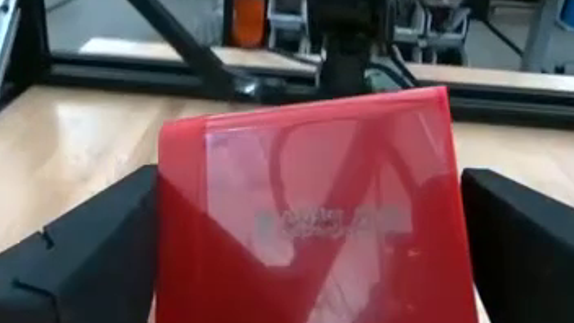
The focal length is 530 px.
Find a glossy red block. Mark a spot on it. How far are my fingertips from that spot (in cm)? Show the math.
Where the fingertips would meet: at (308, 183), depth ≈ 10.9 cm
Glossy red block: at (317, 266), depth ≈ 8.5 cm
Forward = object depth - fingertip depth = 8.5 - 10.9 = -2.4 cm
Right of the fingertips ≈ -0.1 cm
Down from the fingertips ≈ 0.9 cm
Straight-line distance = √(forward² + right² + down²) = √((-2.4)² + (-0.1)² + 0.9²) = 2.6 cm
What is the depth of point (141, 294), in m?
0.086
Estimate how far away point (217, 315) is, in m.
0.087
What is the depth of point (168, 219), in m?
0.094
